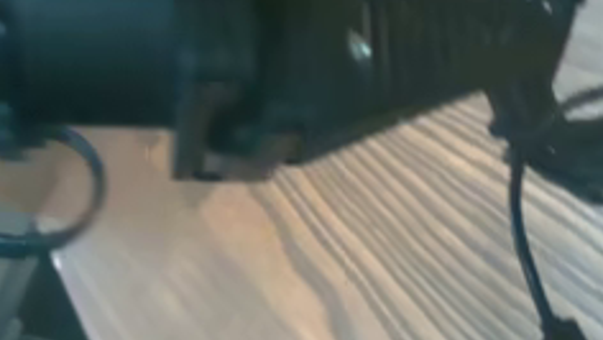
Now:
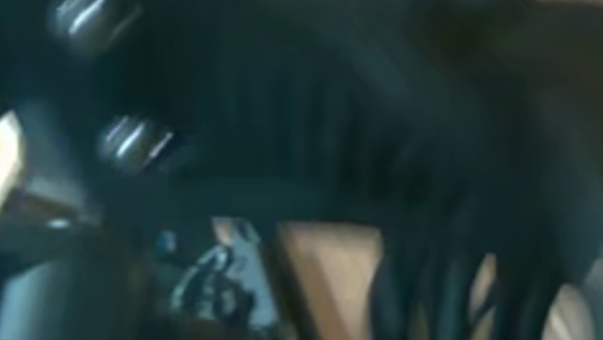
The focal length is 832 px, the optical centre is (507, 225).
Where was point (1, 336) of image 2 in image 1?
out of view
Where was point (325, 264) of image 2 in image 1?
out of view
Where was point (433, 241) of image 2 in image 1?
moved
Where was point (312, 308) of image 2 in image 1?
out of view
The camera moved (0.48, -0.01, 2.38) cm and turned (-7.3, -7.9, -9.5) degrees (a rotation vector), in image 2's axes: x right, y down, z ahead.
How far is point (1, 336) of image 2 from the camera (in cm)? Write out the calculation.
Same point in image 1: out of view, so can't triangulate
Estimated depth ≈ 31.4 cm
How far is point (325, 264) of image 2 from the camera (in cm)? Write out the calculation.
Same point in image 1: out of view, so can't triangulate
Estimated depth ≈ 47.1 cm
